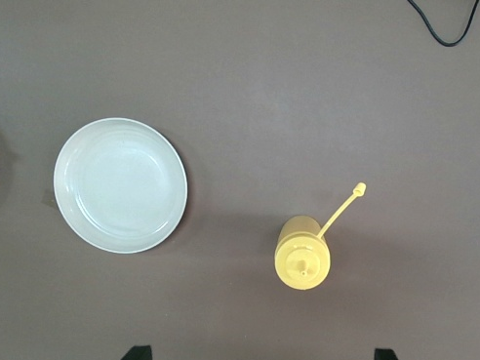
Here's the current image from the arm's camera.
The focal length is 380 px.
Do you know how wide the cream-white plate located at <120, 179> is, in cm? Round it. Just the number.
20
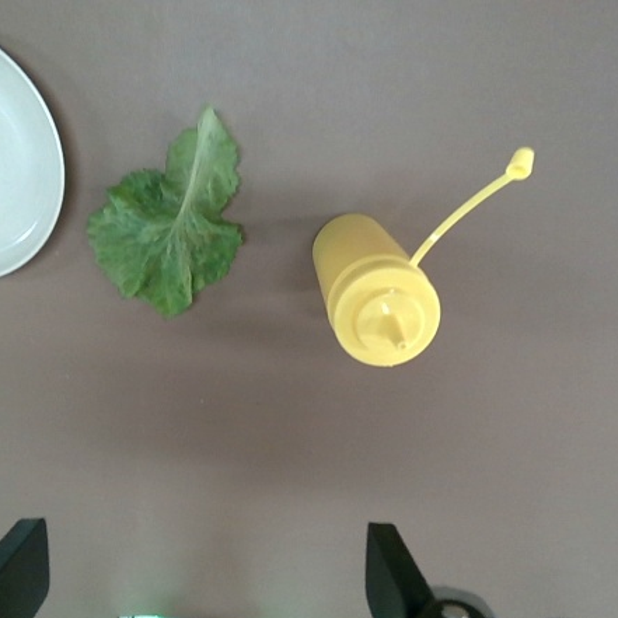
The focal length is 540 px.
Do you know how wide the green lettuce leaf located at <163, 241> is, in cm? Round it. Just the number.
14
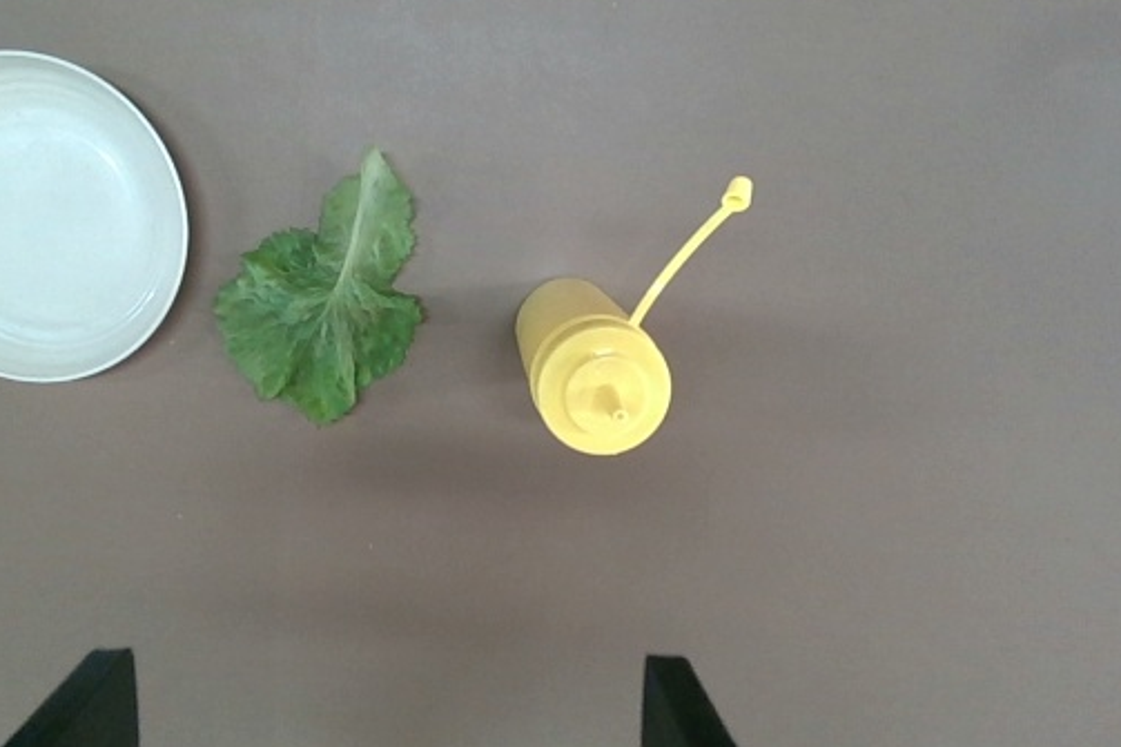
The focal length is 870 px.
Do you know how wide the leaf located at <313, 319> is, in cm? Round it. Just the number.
14
